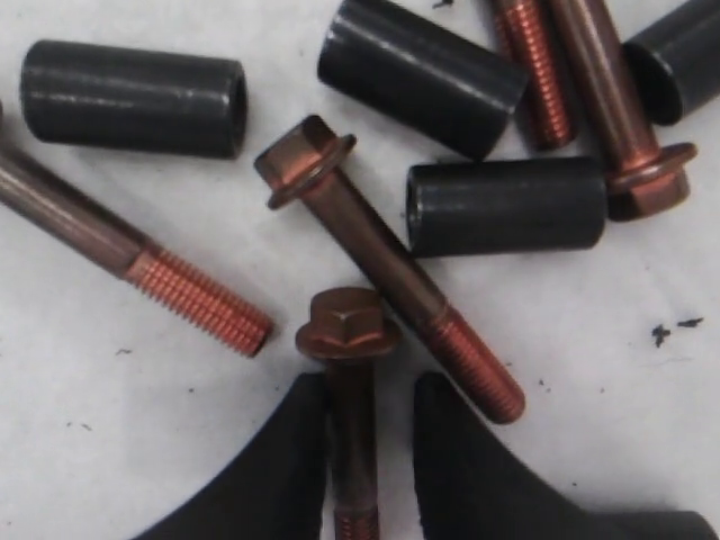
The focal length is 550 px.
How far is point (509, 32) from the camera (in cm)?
10.8
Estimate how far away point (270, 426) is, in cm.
9.1
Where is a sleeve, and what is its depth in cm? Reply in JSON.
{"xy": [506, 206], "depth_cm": 10.7}
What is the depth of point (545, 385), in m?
0.135
